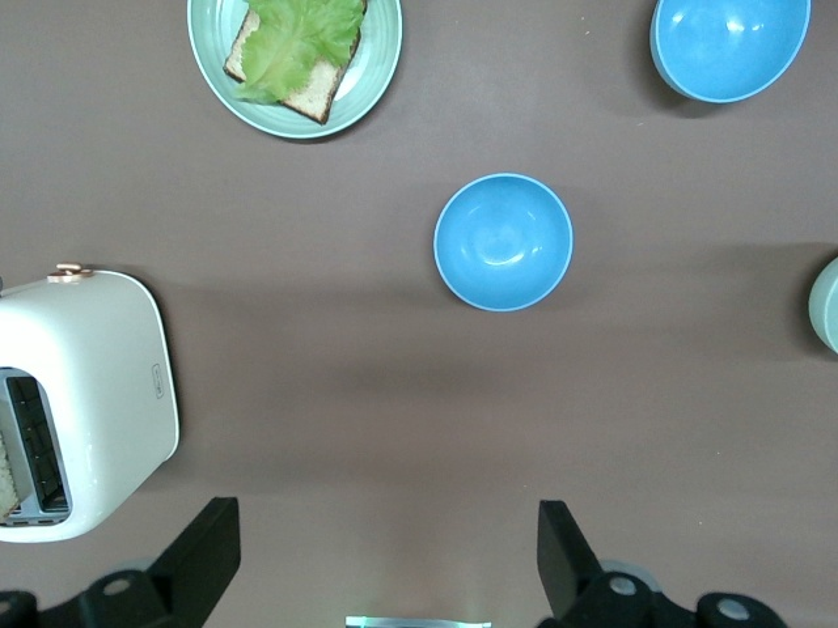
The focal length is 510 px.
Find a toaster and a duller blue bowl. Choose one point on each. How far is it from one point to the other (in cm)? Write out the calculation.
Toaster: at (88, 406), depth ≈ 42.8 cm
Duller blue bowl: at (504, 229), depth ≈ 52.5 cm
Gap across the image ≈ 40.5 cm
Depth gap = 52.5 − 42.8 = 9.7 cm
Straight-line distance = √(gap across the image² + depth gap²) = √(40.5² + 9.7²) = 41.6 cm
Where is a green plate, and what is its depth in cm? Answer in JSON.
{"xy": [373, 45], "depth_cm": 48.5}
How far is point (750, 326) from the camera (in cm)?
56.5
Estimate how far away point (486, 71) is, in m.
0.498
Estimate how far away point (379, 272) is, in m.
0.551
